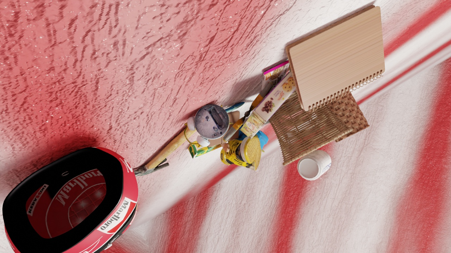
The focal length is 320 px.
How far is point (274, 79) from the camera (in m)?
0.81
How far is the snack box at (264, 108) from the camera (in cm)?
79.7
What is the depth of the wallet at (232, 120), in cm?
91.9
